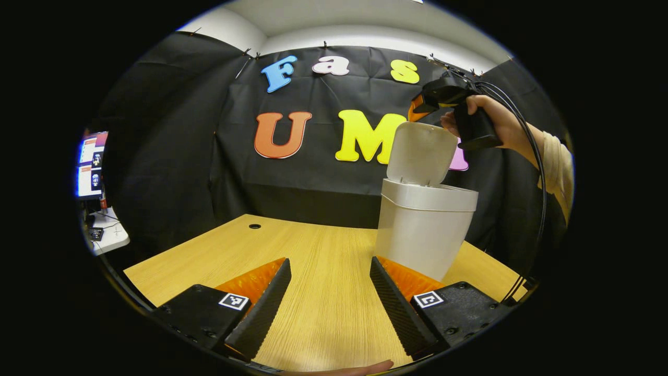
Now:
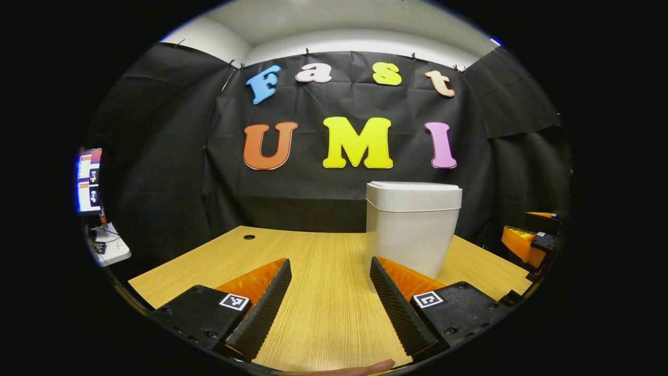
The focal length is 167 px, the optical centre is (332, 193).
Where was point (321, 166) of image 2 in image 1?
[333, 158]
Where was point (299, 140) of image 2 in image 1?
[312, 130]
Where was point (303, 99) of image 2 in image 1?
[319, 90]
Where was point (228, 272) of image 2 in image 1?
[231, 263]
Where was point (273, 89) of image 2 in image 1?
[289, 79]
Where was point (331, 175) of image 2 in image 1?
[343, 168]
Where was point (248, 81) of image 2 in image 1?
[263, 70]
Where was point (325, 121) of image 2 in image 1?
[341, 113]
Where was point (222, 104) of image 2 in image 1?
[235, 91]
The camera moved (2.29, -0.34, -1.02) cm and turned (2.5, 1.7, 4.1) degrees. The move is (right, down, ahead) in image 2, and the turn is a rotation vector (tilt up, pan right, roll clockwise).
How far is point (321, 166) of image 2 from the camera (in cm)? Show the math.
In image 1: (333, 158)
Lens distortion: small
With the camera's turn undone = (333, 158) rotated by (-2.5, -1.7, -4.1) degrees = (326, 166)
Parallax in x = 326 − 321 = 5 px, too small to triangulate
Estimated depth ≈ 72.1 cm
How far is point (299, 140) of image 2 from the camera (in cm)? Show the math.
In image 1: (312, 130)
Lens distortion: too large to triangulate
Estimated depth ≈ 72.1 cm
